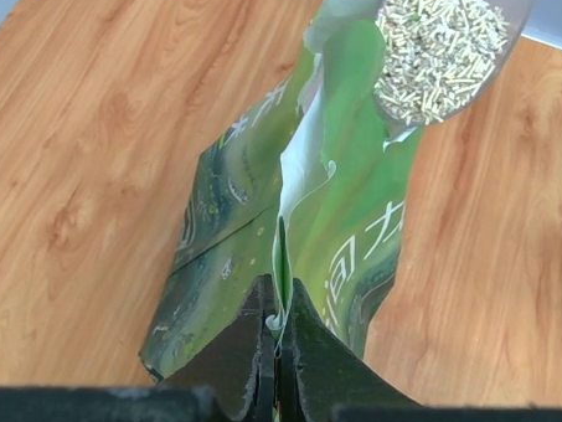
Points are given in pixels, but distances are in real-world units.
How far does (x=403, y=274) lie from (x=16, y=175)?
33.2 cm

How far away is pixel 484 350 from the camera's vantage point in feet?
1.390

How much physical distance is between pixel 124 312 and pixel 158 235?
6.7cm

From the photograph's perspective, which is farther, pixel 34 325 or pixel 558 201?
pixel 558 201

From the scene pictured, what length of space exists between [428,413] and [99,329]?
0.406 metres

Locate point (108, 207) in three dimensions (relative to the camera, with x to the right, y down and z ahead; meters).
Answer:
(-0.142, -0.002, 0.443)

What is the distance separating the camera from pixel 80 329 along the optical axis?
40.2 cm

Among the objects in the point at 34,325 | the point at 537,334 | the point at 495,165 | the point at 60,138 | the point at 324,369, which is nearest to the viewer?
the point at 324,369

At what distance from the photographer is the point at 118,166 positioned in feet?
1.504

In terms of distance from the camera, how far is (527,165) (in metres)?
0.498

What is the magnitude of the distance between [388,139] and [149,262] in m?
0.269

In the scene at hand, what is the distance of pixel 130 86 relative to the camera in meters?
0.492

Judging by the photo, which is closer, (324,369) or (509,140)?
(324,369)

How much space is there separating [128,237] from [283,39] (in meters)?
0.248

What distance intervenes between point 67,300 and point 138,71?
22.0cm

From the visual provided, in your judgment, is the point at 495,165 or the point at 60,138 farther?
the point at 495,165

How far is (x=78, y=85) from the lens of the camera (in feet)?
1.600

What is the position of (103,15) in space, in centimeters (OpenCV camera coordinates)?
(-17.1, -18.9, 52.1)

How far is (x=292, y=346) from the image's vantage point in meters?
0.094

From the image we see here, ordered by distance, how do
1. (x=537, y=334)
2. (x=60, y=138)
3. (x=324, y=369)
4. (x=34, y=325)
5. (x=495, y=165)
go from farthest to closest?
1. (x=495, y=165)
2. (x=60, y=138)
3. (x=537, y=334)
4. (x=34, y=325)
5. (x=324, y=369)

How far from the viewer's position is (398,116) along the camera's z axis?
0.215 m

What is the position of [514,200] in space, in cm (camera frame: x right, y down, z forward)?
(21.0, -0.9, 48.2)

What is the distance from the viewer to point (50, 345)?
39.5cm
